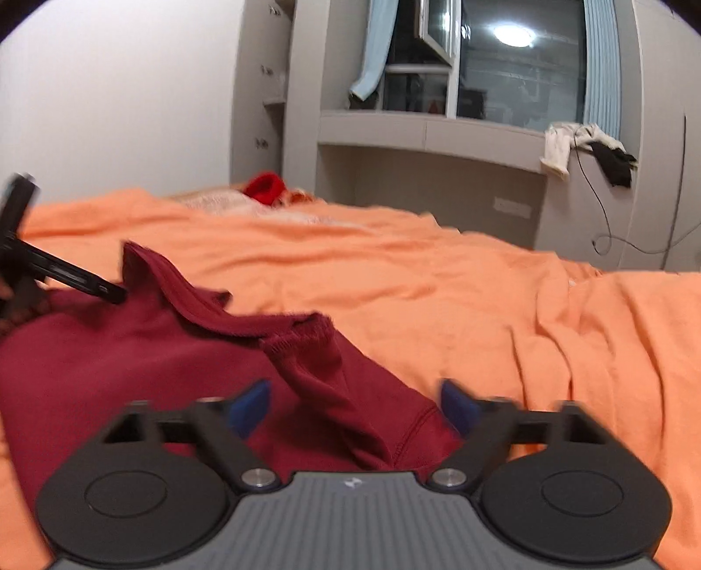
Could you estimate how far the spot at (317, 55) is from the camera (m)?
1.64 m.

I'm checking: the spot at (536, 188) further than 1 m from the camera? Write 1 for yes and 0 for no.
1

Give me the range from the camera to the spot at (509, 219). Report lengths in m.
Somewhere near 1.98 m.

From the camera, how far is the spot at (202, 72) (m)?
The spot at (202, 72) sits about 1.51 m away.

